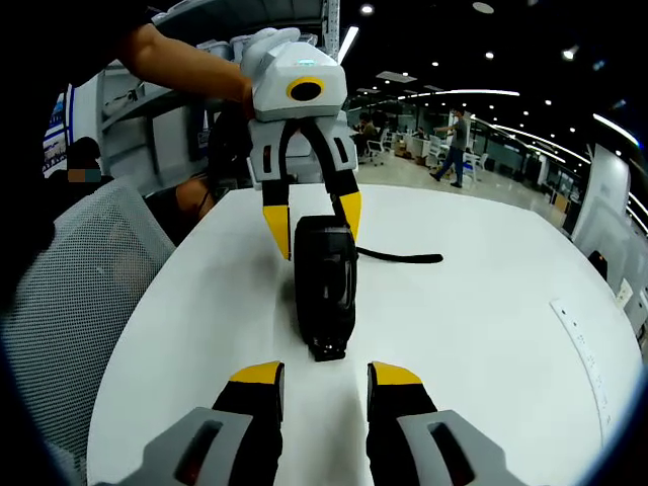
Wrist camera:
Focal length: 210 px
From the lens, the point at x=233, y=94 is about 173 millimetres away.
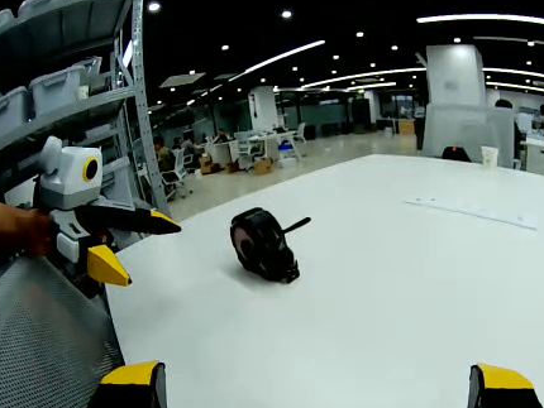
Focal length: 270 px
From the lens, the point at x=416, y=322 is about 209 millimetres away.
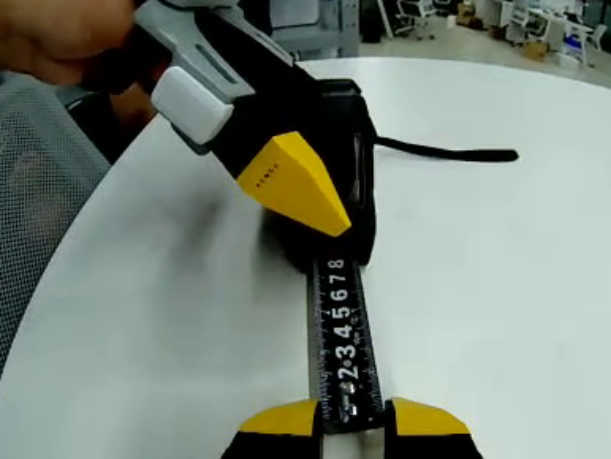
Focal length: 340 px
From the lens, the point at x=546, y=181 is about 226 millimetres away.
